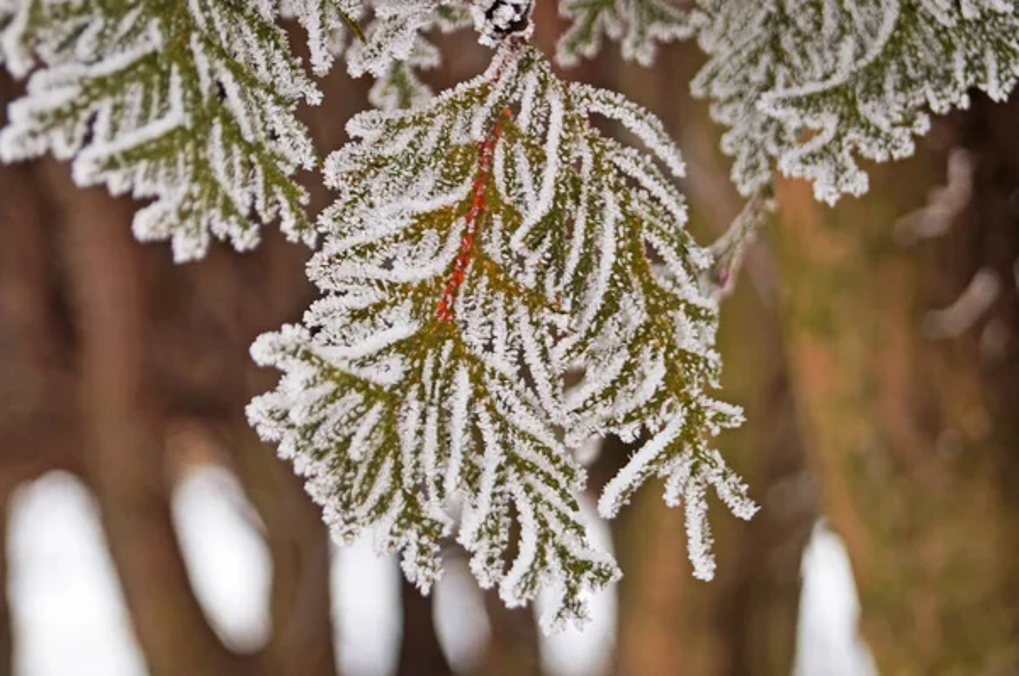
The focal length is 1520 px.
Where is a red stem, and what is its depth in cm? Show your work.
Pixel: (471, 221)
Edge pixels: (444, 320), (505, 109)
Size in pixels = √((505 − 444)² + (320 − 109)²) = 220 px
Real size ≈ 4.8 cm
Depth = focal length × real size / size in pixels = 1520 × 4.8 / 220 = 33.2 cm
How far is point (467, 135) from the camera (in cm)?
34.2
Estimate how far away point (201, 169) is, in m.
0.302
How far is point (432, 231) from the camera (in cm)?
33.3
